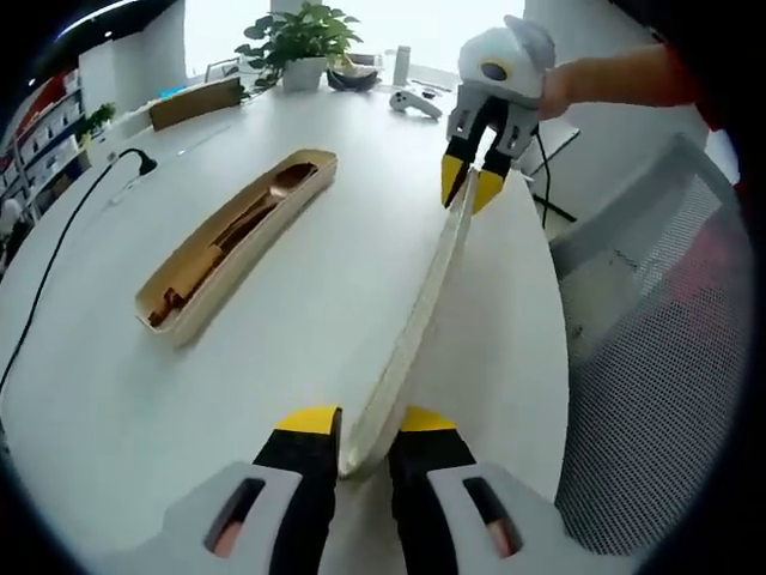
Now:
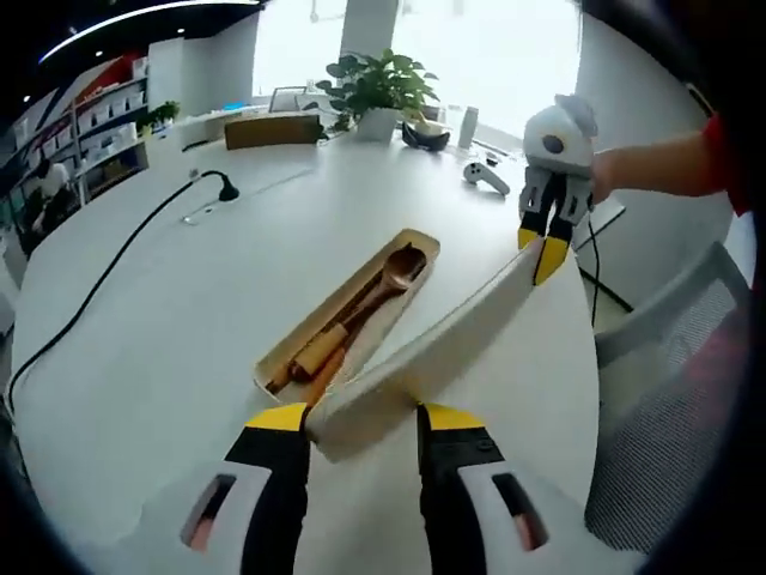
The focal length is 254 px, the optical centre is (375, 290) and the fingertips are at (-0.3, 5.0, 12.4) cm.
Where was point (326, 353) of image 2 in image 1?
[198, 275]
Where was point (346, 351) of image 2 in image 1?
[219, 268]
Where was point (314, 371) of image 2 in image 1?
[187, 294]
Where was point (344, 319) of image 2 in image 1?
[220, 240]
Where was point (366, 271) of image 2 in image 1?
[250, 193]
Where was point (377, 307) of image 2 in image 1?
[257, 222]
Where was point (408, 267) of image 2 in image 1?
[296, 181]
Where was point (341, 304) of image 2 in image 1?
[221, 228]
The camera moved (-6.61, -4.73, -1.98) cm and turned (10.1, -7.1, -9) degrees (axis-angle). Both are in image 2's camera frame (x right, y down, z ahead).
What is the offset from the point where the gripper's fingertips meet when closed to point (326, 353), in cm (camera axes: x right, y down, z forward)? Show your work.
Match in image 1: (198, 275)
Lens distortion: too large to triangulate
Depth by eye ≈ 18.0 cm
Right of the camera ≈ -3.6 cm
Down from the camera ≈ 4.6 cm
Offset = (right, down, depth) - fingertips = (-3.6, 4.6, 18.0) - (-0.3, 5.0, 12.4) = (-3.3, -0.4, 5.6) cm
Between the fingers? no
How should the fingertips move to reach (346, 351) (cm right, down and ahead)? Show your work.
Match in image 1: (219, 268)
Lens distortion: too large to triangulate
Depth by eye ≈ 19.3 cm
Right of the camera = (x - centre x) × depth / focal length = (346 - 375) × 19.3 / 254 = -2.2 cm
Down from the camera = (y - centre y) × depth / focal length = (351 - 290) × 19.3 / 254 = 4.6 cm
Offset = (right, down, depth) - fingertips = (-2.2, 4.6, 19.3) - (-0.3, 5.0, 12.4) = (-1.9, -0.4, 6.9) cm
Between the fingers? no
